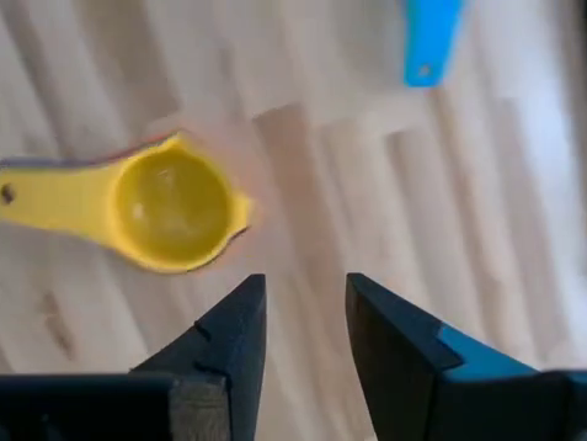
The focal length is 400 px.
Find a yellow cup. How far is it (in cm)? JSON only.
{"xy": [151, 202], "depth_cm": 25.4}
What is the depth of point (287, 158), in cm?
29.6
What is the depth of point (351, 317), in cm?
9.9
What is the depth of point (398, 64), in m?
0.30
